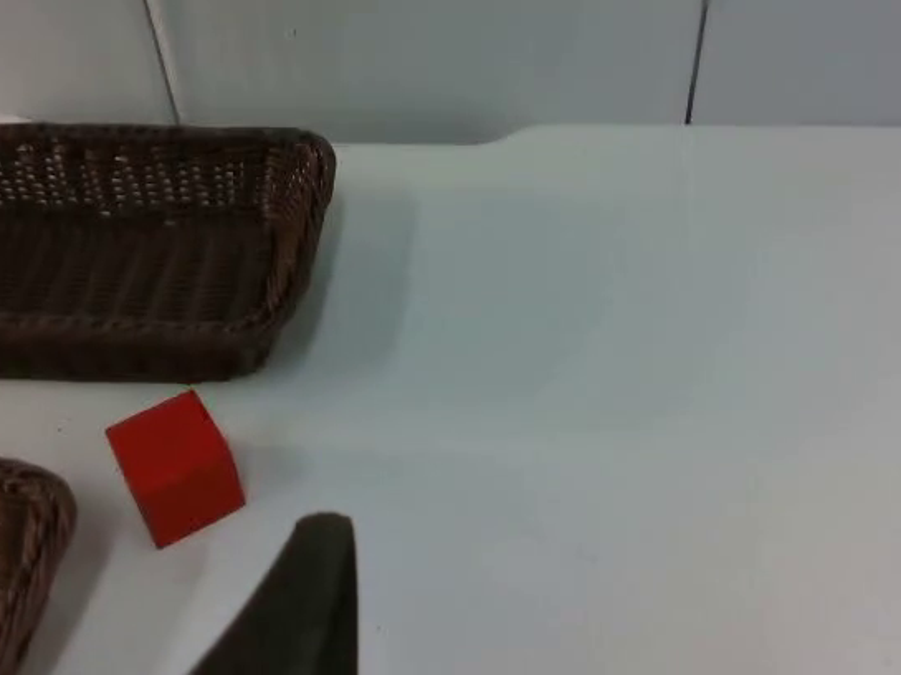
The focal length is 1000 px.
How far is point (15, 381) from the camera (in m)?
0.607
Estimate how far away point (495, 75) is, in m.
0.739
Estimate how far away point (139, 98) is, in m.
0.796
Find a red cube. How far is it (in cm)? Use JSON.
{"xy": [174, 467], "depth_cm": 49.1}
